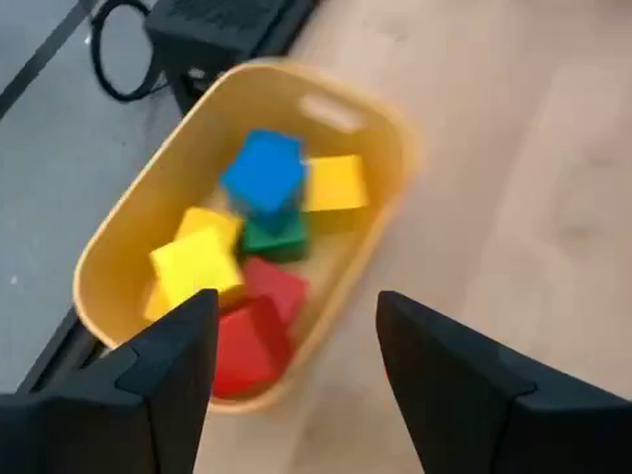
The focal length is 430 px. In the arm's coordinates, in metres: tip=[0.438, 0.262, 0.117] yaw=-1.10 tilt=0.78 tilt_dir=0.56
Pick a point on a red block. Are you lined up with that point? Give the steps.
Red block: at (254, 348)
Going straight down, the gripper lands at: (301, 360)
Offset right in the picture ≈ -0.018 m
Offset up in the picture ≈ 0.002 m
Picture right, in the arm's axes = (cos(yaw), sin(yaw)) = (cos(-1.10), sin(-1.10)) = (0.454, -0.891)
Picture up, in the arm's axes = (-sin(yaw), cos(yaw)) = (0.891, 0.454)
Move = offset right × picture right + offset up × picture up = -0.018 × (0.454, -0.891) + 0.002 × (0.891, 0.454) = (-0.006, 0.017) m
Goal = tip + move = (0.438, 0.262) + (-0.006, 0.017) = (0.432, 0.279) m
Distance to move = √((-0.006)² + 0.017²) = 0.018 m
Lined up (within 0.02 m)? 0.018 < 0.02, so yes
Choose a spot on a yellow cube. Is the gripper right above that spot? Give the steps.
Yellow cube: at (333, 191)
Going straight down, the gripper lands at: (301, 360)
Offset right in the picture ≈ 0.018 m
Offset up in the picture ≈ 0.080 m
Picture right, in the arm's axes = (cos(yaw), sin(yaw)) = (cos(-1.10), sin(-1.10)) = (0.454, -0.891)
Picture up, in the arm's axes = (-sin(yaw), cos(yaw)) = (0.891, 0.454)
Move = offset right × picture right + offset up × picture up = 0.018 × (0.454, -0.891) + 0.080 × (0.891, 0.454) = (0.079, 0.020) m
Goal = tip + move = (0.438, 0.262) + (0.079, 0.020) = (0.517, 0.282) m
Distance to move = √(0.079² + 0.020²) = 0.081 m
Lined up (within 0.02 m)? 0.081 ≥ 0.02, so no
